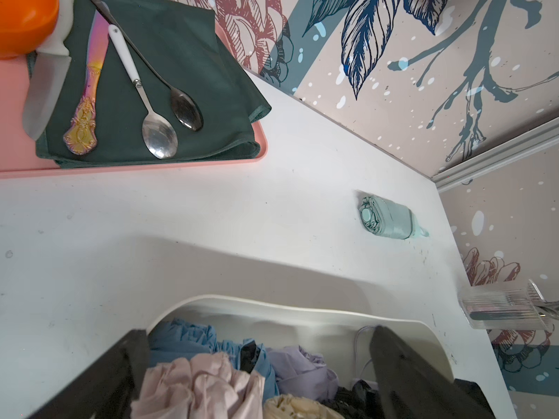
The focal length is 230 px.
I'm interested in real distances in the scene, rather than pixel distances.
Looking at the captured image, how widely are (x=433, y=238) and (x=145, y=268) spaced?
62.6 centimetres

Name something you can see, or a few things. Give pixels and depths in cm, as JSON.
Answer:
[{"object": "spoon", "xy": [159, 136], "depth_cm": 25.9}]

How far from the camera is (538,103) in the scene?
0.597 meters

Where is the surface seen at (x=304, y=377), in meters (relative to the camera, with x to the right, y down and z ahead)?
(0.021, 0.139, 0.213)

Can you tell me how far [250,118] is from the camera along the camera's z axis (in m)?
0.347

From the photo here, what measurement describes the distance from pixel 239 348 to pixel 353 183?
1.236ft

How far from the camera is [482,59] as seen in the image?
496mm

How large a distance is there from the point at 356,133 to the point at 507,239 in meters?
0.457

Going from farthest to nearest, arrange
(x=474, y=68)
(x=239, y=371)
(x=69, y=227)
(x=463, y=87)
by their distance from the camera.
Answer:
1. (x=463, y=87)
2. (x=474, y=68)
3. (x=69, y=227)
4. (x=239, y=371)

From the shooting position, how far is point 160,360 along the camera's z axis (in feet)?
0.514

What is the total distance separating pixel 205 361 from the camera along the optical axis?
0.430ft

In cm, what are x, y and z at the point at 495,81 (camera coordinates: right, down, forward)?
(46.2, -25.9, 54.1)

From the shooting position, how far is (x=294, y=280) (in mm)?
311

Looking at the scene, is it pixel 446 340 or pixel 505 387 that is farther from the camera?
pixel 505 387

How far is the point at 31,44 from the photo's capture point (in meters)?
0.186

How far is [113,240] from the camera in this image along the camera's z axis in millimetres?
206

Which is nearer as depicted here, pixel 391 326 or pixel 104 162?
pixel 104 162

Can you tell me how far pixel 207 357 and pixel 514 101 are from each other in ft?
2.635
